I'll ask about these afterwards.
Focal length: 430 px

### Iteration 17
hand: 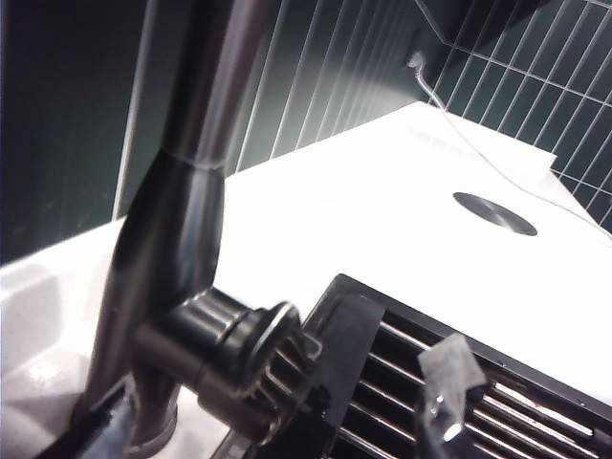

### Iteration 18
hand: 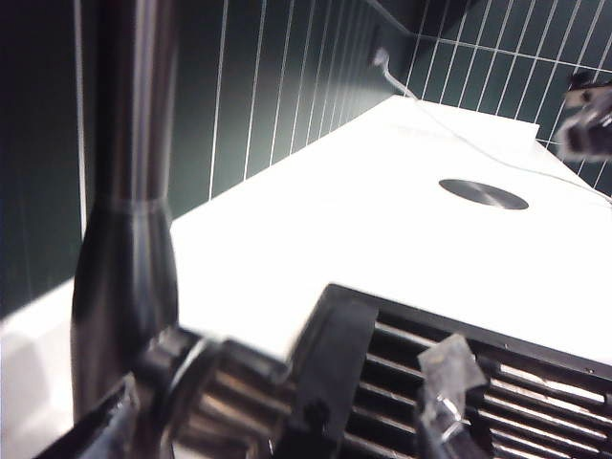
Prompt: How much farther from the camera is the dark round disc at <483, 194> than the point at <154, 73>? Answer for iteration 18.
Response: Around 70.0 cm deeper.

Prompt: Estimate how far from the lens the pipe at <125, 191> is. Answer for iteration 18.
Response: Roughly 14.9 cm.


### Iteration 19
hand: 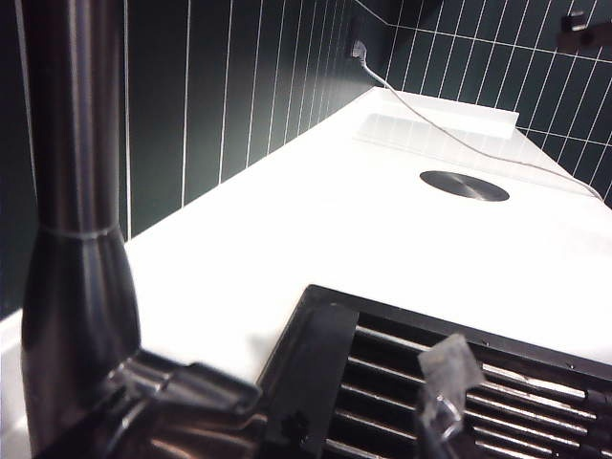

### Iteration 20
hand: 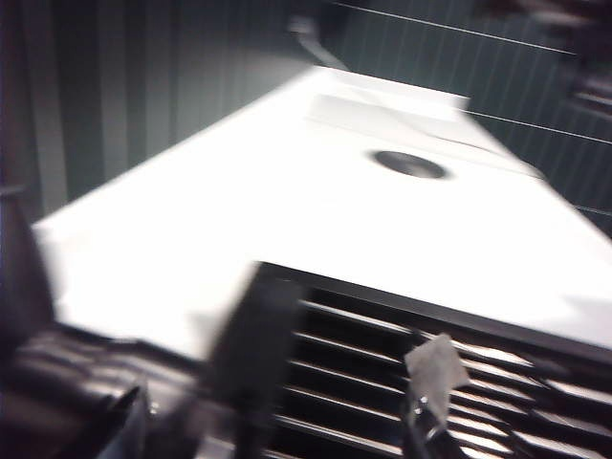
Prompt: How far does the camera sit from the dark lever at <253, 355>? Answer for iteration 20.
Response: About 28.4 cm.


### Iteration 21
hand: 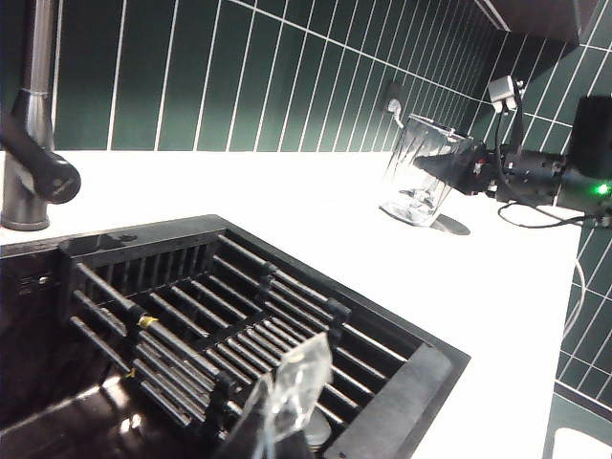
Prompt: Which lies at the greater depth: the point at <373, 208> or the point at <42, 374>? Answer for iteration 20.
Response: The point at <373, 208> lies farther out.

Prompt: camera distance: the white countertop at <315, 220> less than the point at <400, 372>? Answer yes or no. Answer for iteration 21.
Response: No

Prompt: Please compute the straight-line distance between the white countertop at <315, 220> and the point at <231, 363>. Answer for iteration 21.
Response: ~34.7 cm

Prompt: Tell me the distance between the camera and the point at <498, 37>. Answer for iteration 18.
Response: It's 170.8 cm away.

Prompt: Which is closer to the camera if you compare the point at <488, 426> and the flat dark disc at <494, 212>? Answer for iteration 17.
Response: I'd say the point at <488, 426>.

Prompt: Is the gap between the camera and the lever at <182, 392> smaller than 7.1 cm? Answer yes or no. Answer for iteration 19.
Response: No

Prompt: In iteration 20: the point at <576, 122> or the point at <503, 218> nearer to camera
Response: The nearer one is the point at <503, 218>.

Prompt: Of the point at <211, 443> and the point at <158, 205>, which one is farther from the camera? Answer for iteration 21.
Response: The point at <158, 205> is more distant.

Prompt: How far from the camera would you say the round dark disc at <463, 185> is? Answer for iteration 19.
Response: About 84.3 cm from the camera.

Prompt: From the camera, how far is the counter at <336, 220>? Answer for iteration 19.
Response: Close to 57.7 cm.

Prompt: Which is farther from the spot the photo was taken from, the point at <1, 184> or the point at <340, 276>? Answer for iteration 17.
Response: I'd go with the point at <340, 276>.

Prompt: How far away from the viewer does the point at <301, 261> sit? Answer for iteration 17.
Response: Roughly 41.7 cm.

